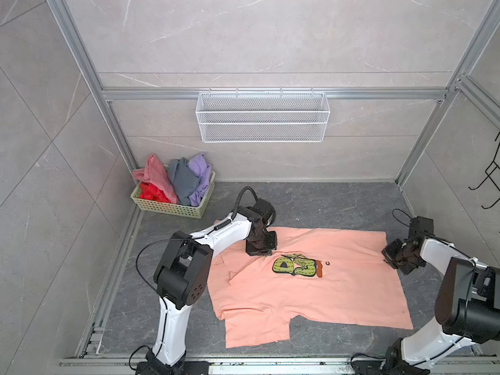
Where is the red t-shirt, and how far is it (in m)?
(147, 191), 1.011 m
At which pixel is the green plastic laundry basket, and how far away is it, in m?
(196, 211), 1.052 m
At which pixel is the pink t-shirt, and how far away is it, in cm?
(155, 174), 107.3 cm
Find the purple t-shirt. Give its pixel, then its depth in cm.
(198, 165), 108.1 cm
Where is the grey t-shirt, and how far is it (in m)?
(184, 181), 1.090 m
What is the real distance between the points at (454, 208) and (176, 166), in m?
1.04
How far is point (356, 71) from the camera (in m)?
0.89
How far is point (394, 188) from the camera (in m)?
1.25
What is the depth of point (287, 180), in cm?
124.8
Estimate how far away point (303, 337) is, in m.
0.82
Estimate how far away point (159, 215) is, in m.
1.12
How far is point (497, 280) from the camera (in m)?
0.48
